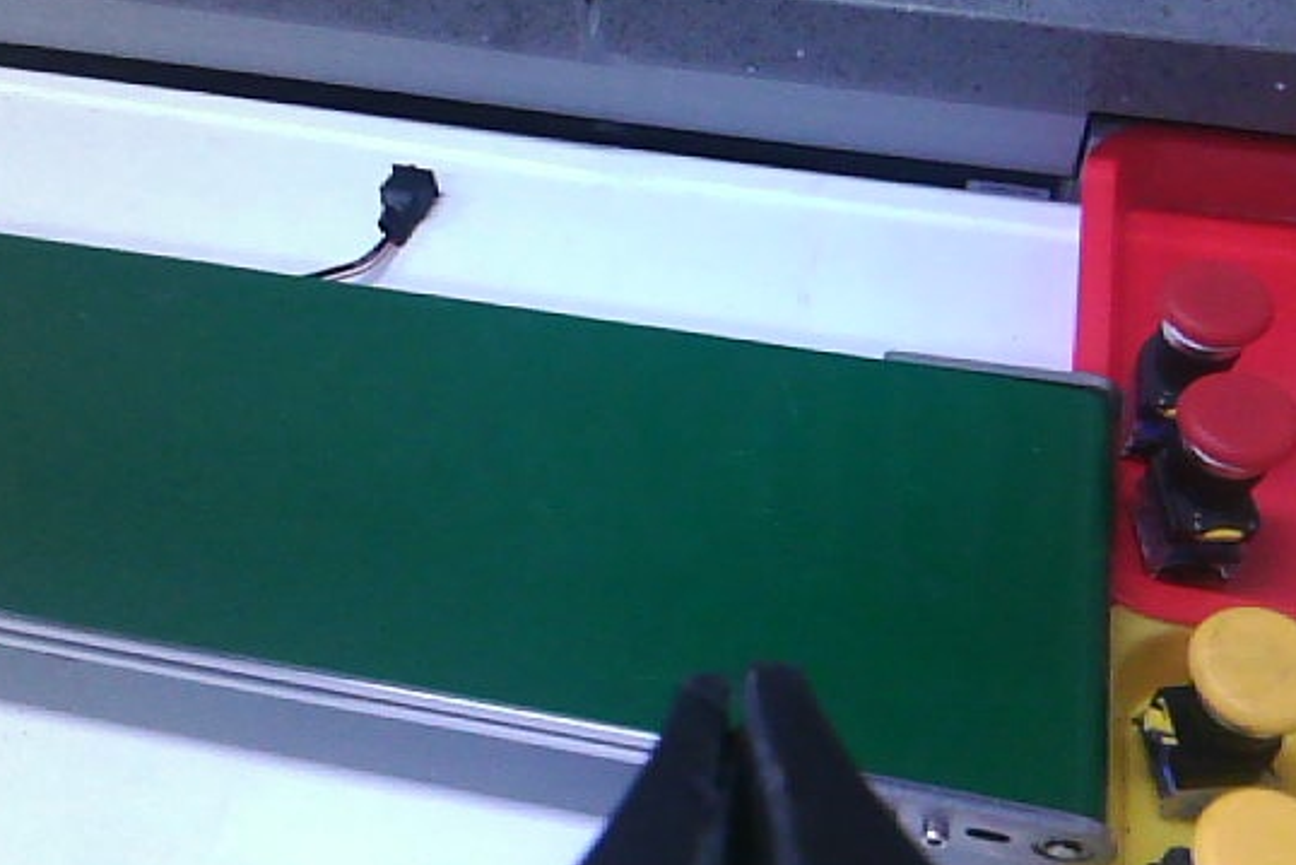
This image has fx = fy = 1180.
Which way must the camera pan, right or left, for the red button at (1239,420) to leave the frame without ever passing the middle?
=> left
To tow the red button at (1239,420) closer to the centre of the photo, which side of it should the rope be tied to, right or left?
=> left
